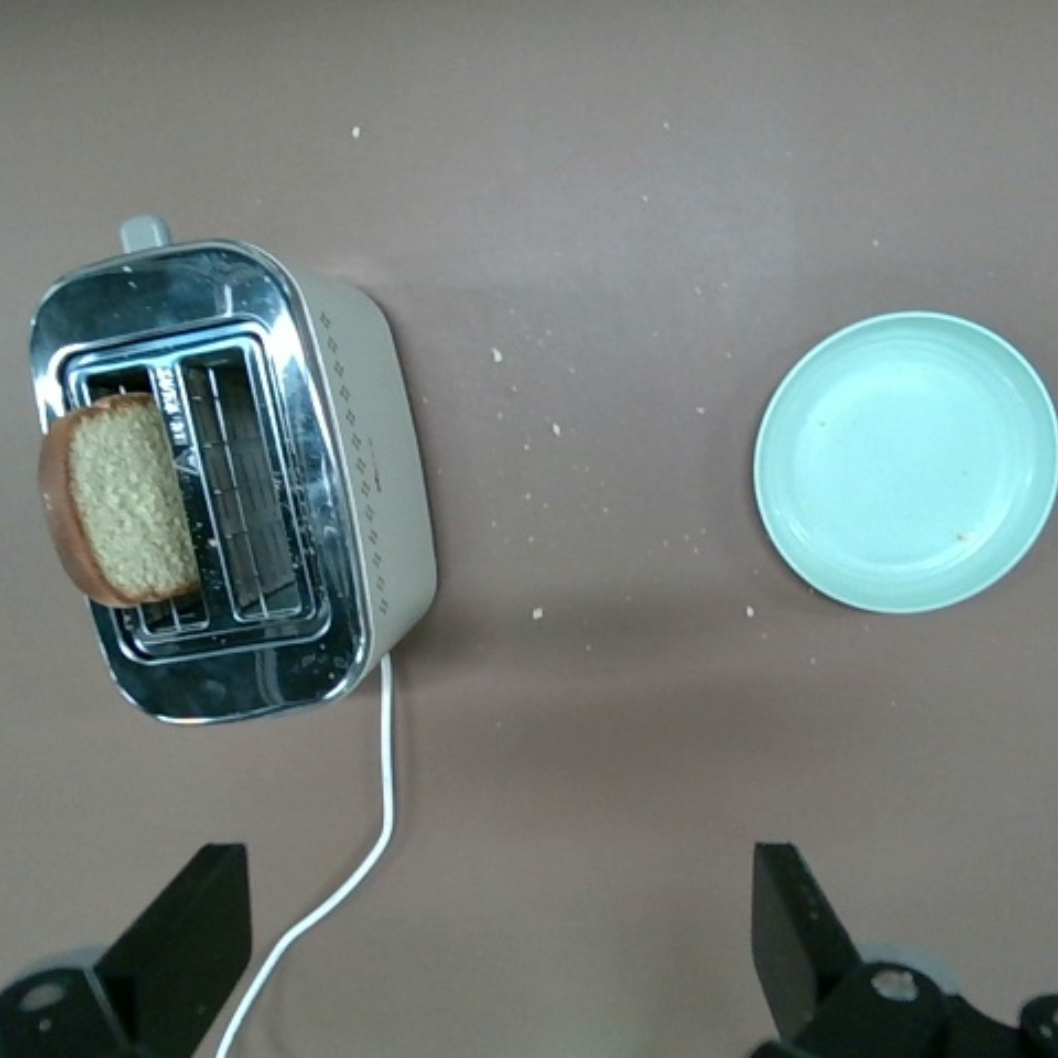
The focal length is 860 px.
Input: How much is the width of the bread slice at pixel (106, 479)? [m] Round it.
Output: 0.07 m
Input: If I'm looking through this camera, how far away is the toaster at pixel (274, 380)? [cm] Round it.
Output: 43 cm
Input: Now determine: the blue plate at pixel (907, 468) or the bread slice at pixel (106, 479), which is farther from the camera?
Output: The blue plate
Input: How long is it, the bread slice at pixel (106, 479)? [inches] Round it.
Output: 4 in
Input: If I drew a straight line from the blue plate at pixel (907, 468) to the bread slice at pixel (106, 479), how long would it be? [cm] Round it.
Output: 49 cm
